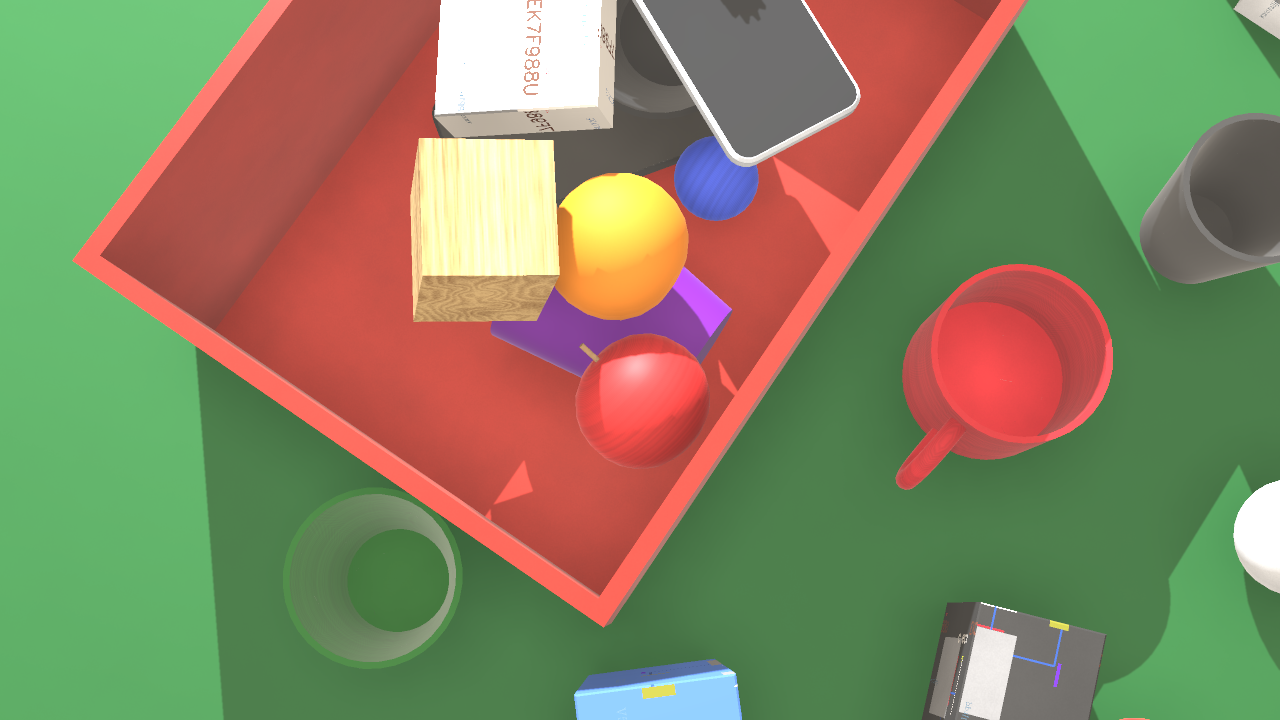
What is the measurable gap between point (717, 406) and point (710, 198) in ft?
0.347

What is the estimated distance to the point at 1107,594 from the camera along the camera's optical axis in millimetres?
757

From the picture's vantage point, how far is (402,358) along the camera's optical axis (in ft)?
2.539

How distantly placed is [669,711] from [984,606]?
7.02 inches

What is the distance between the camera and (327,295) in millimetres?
779

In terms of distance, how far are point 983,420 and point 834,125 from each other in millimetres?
172

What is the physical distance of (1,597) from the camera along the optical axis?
2.484 ft

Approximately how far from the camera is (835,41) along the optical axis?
801mm

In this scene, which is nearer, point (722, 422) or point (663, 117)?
point (722, 422)

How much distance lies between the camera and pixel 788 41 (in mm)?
681

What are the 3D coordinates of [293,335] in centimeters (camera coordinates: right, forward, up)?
(-17.8, 77.6, 1.3)

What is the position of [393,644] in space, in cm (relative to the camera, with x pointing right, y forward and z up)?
(-11.7, 71.6, -13.5)

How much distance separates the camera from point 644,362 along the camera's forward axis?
64.9 cm

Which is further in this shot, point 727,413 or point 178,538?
point 178,538

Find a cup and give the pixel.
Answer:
[372, 578]

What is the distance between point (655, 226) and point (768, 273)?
0.154m

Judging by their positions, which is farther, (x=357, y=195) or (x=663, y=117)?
(x=357, y=195)

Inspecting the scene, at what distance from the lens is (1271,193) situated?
742 millimetres
